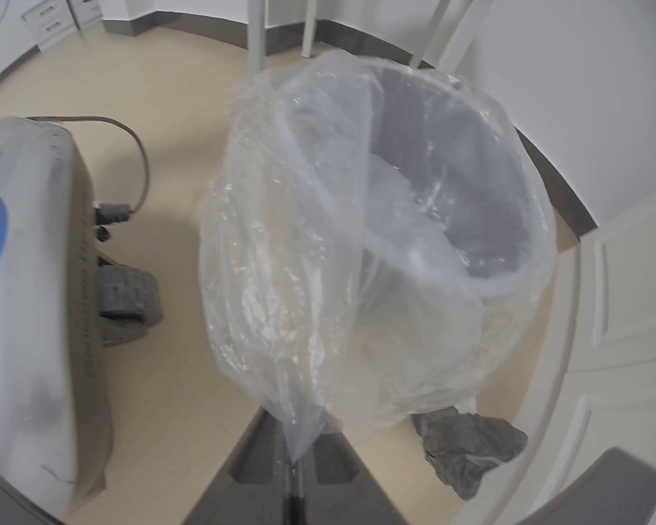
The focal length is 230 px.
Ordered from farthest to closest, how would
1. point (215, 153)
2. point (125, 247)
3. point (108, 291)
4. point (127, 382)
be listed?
point (215, 153) → point (125, 247) → point (127, 382) → point (108, 291)

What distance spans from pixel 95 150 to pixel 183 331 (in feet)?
1.634

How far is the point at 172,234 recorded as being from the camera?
1.050 feet

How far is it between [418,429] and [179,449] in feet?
1.103

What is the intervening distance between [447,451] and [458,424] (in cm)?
3.9

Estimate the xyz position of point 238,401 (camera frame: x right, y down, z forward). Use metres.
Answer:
(-0.113, 0.183, 0.261)

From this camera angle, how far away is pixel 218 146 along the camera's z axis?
0.407 m

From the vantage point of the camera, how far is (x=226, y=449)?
0.233 meters

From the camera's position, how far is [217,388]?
0.853 feet

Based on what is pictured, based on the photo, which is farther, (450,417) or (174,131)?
(174,131)

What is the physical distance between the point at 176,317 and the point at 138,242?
0.149 m

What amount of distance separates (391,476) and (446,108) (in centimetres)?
45.9

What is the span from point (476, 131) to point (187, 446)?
0.498 meters

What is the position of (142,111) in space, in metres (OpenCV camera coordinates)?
(-0.455, -0.399, 0.415)

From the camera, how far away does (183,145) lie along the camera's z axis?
0.392 metres

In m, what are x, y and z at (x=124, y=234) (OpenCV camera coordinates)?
(-0.338, -0.052, 0.300)

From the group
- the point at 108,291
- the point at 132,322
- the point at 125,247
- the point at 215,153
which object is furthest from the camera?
the point at 215,153

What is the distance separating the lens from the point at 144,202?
328mm

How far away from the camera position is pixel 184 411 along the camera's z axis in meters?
0.237

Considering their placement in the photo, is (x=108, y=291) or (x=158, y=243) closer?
(x=108, y=291)

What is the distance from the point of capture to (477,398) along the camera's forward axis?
0.341 m

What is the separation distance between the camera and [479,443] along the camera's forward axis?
0.592 feet
